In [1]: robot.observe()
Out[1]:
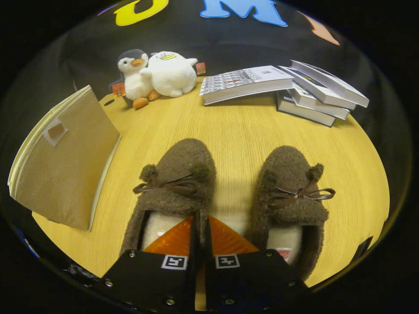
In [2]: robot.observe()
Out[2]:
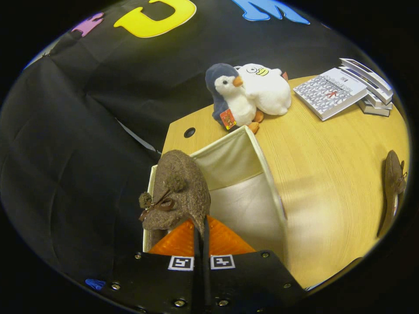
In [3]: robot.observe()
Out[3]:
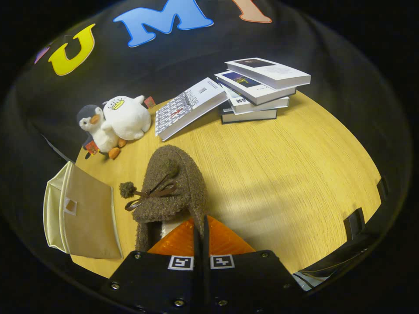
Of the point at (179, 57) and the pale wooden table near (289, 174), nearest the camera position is the pale wooden table near (289, 174).
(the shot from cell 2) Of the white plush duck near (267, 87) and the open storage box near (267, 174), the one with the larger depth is the white plush duck.
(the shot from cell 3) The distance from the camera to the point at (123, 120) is 15.6 inches.
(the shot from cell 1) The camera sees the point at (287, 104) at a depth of 11.4 inches.
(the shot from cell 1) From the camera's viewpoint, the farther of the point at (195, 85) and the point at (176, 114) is the point at (195, 85).
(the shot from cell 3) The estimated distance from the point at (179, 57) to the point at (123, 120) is 14.2 inches.
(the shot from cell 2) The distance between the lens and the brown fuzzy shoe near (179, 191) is 5.7 inches.
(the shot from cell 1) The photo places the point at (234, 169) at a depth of 9.1 inches.
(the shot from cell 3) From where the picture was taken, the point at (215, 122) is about 16.3 inches away.
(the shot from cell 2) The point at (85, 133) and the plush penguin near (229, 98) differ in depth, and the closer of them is the plush penguin near (229, 98).
